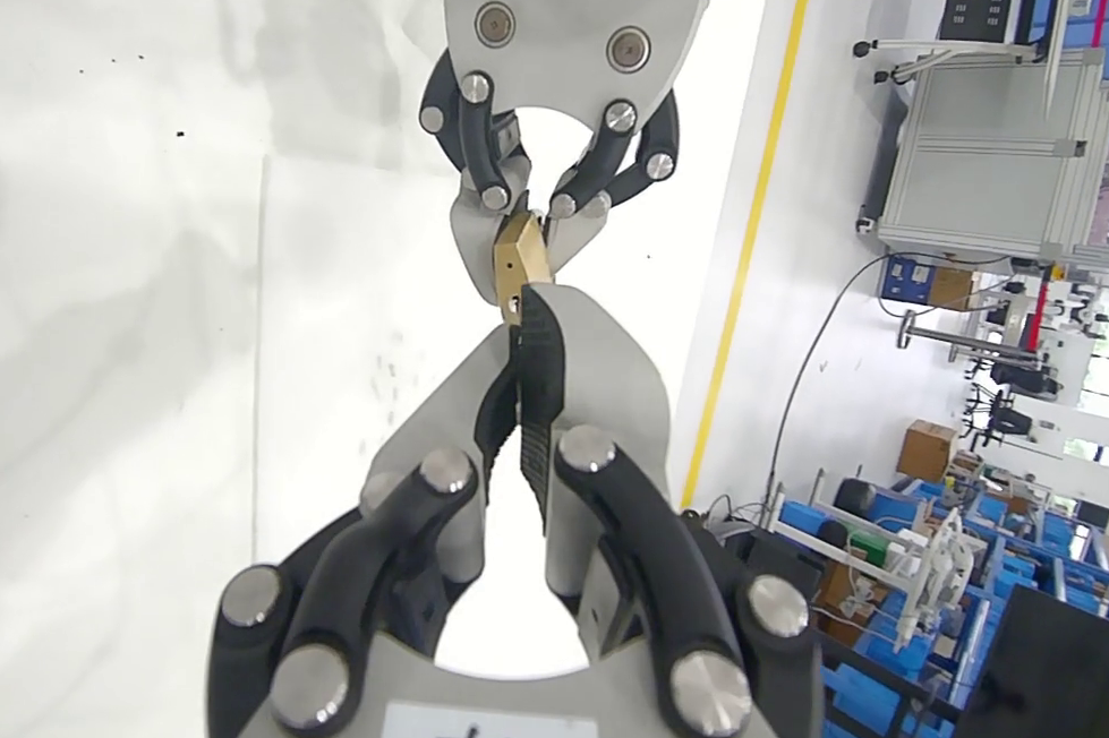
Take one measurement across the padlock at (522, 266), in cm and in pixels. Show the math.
Physical size ≈ 1.9 cm
Edge pixels: (493, 270), (548, 264)
Size in the image = √((548 − 493)² + (270 − 264)²) = 55 px
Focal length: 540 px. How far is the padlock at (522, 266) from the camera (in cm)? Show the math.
Distance from the camera = focal length × physical size ÷ size in the image = 540 × 1.9 ÷ 55 = 18.7 cm
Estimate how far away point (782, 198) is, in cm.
229.2
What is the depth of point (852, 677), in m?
2.246
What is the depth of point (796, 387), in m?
2.876
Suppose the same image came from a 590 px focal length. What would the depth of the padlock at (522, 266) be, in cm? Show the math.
Distance from the camera = focal length × physical size ÷ size in the image = 590 × 1.9 ÷ 55 = 20.4 cm
